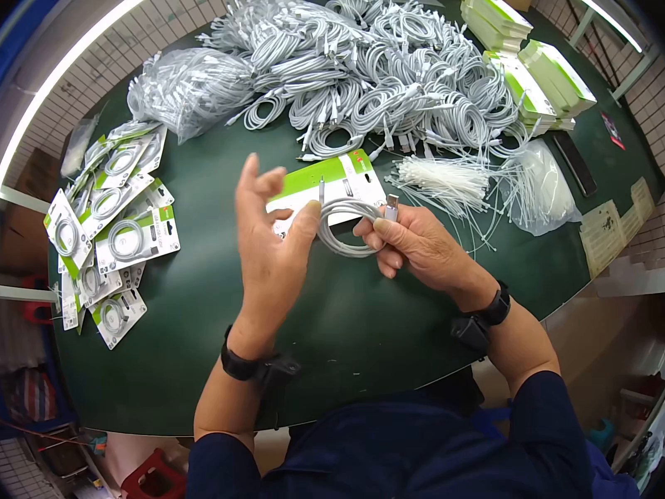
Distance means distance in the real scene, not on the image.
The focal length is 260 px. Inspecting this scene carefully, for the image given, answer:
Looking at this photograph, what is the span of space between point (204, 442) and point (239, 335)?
17.7 centimetres

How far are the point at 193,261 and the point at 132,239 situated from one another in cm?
13.4

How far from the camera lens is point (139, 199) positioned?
42.8cm

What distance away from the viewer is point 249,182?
24.5cm

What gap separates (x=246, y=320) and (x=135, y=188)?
38.8 centimetres

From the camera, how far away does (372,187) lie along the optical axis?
1.279 ft

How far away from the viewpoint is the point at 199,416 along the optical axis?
265 mm

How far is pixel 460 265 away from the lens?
258mm

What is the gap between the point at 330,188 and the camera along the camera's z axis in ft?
1.28

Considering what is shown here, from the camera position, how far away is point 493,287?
26.3cm

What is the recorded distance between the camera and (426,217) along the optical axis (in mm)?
267

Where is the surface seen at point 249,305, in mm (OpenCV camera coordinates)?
(-81, 54, 238)

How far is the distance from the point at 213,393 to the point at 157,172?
0.47m

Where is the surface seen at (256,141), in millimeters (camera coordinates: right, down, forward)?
(-143, -208, 449)

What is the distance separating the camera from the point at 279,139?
17.40 inches

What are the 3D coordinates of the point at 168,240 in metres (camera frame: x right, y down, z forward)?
(-0.308, -0.020, 0.415)

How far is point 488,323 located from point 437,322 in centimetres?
10.9

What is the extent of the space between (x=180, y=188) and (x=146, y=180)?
0.08 meters
